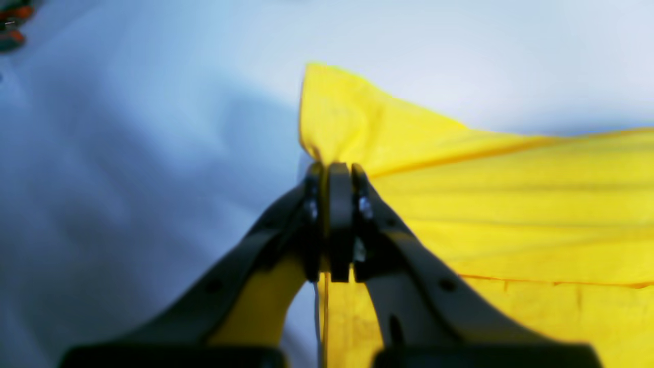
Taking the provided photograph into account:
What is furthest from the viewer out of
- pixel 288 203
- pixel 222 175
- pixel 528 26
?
pixel 222 175

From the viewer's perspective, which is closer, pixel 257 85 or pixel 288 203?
pixel 288 203

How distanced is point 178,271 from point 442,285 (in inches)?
10.85

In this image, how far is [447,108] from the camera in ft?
0.653

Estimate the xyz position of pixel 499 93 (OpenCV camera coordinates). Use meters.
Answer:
(0.115, -0.065, 0.190)

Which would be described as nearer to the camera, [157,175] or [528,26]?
[528,26]

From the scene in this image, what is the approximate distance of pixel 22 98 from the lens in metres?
0.313

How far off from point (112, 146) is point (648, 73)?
444 millimetres

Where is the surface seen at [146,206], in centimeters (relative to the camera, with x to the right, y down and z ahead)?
(-18.6, 2.0, 27.7)

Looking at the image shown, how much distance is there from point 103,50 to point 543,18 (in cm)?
39.3

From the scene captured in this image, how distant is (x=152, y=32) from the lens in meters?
0.271

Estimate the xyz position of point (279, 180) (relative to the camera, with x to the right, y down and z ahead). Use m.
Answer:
(-0.045, -0.006, 0.239)

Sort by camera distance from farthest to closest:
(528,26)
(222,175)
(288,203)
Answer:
(222,175) → (528,26) → (288,203)

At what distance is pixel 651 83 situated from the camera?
0.168 m

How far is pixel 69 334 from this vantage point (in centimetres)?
30.4

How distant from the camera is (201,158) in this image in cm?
26.0

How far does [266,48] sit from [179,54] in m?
0.093

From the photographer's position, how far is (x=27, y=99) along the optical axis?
1.027ft

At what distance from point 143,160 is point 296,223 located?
10.31 inches

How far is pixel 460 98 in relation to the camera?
19.7cm

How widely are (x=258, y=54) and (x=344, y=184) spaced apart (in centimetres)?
19.5

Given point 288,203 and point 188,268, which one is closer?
point 288,203

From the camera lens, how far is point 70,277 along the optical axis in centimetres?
30.5
